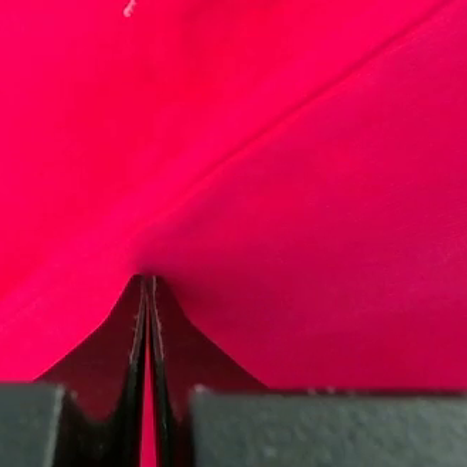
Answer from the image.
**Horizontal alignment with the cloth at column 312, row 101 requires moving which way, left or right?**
Right.

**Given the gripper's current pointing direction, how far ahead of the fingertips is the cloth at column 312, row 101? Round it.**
0.02 m.

